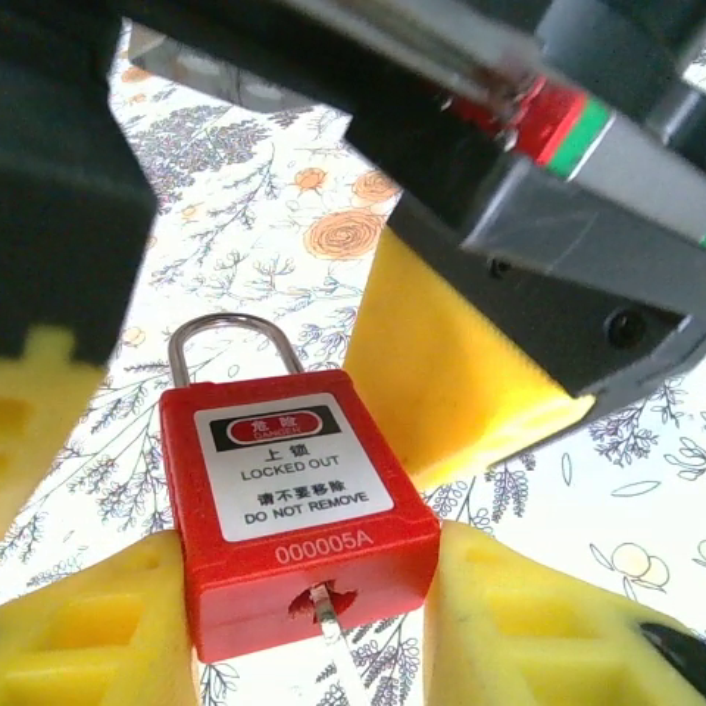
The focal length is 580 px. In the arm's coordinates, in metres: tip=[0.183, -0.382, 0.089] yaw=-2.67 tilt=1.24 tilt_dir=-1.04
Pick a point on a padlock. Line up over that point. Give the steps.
Padlock: at (293, 499)
Going straight down, the gripper lands at: (314, 563)
Offset right in the image: about 0.000 m
Offset up in the image: about 0.003 m
Image right, in the arm's axes = (cos(yaw), sin(yaw)) = (cos(-2.67), sin(-2.67)) = (-0.891, -0.454)
Image up, in the arm's axes = (-sin(yaw), cos(yaw)) = (0.454, -0.891)
Move = offset right * image right + offset up * image up = 0.000 * (-0.891, -0.454) + 0.003 * (0.454, -0.891) = (0.001, -0.003) m
New position = tip + move = (0.183, -0.382) + (0.001, -0.003) = (0.184, -0.385) m
Length of the move = sqrt(0.001^2 + (-0.003)^2) = 0.003 m
Lined up before the move (within 0.02 m)? 0.003 < 0.02, so yes
